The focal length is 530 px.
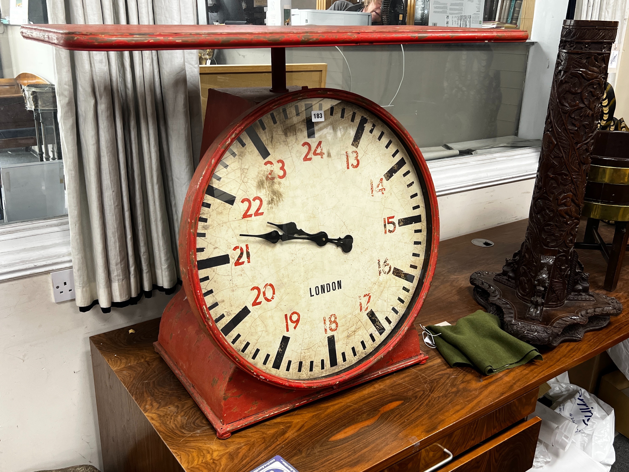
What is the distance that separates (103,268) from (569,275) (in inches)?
41.8

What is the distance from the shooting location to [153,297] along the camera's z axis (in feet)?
4.09

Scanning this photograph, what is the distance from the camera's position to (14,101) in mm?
1079

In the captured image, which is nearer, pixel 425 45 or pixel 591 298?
pixel 591 298

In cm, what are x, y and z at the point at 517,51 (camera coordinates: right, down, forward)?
(82, -75, 213)

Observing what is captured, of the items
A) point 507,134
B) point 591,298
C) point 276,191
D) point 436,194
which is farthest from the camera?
point 507,134

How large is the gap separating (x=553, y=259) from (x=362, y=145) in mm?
581

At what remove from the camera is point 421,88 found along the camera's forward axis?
73.2 inches

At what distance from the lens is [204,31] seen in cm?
60

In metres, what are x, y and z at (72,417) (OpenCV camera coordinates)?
(-0.56, 0.42, 1.22)

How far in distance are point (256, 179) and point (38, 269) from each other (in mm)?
592

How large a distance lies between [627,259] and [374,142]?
1.15 meters

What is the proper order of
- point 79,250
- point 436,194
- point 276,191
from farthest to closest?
point 436,194
point 79,250
point 276,191

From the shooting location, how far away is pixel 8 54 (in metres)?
1.07

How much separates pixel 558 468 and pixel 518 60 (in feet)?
5.01

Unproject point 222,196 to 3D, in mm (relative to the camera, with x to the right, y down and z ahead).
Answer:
(-134, -58, 766)

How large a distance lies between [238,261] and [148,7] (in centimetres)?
55

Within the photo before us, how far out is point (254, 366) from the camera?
83 centimetres

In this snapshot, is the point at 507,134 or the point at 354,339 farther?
the point at 507,134

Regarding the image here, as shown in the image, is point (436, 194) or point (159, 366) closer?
point (159, 366)

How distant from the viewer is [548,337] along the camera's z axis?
44.0 inches

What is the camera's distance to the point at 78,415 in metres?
1.23

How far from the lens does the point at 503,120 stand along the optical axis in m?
2.17
